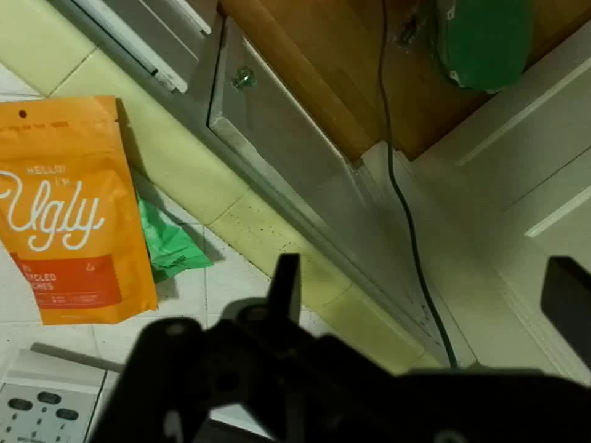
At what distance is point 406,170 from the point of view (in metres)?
1.369

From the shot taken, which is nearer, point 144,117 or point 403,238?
point 144,117

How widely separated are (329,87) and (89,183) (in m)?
1.050

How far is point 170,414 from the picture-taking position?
0.085 metres

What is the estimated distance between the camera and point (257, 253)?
440 mm

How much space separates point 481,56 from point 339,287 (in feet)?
2.983

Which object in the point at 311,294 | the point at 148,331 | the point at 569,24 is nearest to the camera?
the point at 148,331

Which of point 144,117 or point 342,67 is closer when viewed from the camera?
point 144,117

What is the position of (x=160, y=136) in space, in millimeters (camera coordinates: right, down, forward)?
(-106, -67, 371)

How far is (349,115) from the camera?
1359 mm

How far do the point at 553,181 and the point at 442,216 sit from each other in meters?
0.277

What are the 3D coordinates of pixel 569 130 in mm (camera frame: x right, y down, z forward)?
(664, -221, 1044)

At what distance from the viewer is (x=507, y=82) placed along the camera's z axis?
114.6 centimetres

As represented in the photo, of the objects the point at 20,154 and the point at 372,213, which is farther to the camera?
the point at 372,213

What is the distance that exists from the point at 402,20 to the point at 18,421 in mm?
1231

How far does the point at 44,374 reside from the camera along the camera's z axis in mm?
430

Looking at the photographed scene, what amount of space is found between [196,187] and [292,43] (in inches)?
37.78

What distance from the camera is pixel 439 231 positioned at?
3.619ft

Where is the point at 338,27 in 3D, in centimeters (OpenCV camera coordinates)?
(11.8, -53.0, 122.9)

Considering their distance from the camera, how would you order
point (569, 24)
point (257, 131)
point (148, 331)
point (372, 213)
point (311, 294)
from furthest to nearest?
point (569, 24) → point (372, 213) → point (257, 131) → point (311, 294) → point (148, 331)

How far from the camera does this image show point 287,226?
1.406 ft

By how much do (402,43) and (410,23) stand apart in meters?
0.058

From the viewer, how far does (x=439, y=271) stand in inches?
38.24
